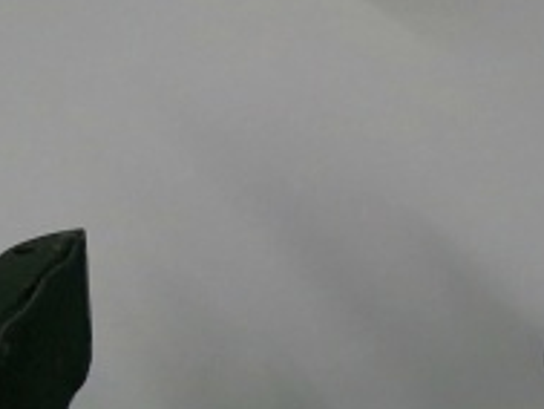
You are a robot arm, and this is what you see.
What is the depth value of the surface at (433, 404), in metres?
Roughly 0.147 metres from the viewpoint.

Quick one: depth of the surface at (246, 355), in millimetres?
About 154 millimetres from the camera.

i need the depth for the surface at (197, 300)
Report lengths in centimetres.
Its depth is about 16.3 centimetres.

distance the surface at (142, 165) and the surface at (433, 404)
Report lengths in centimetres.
Somewhere around 10.6 centimetres.

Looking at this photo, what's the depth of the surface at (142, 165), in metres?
The surface at (142, 165) sits about 0.190 metres away.

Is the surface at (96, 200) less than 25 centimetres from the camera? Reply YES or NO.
YES

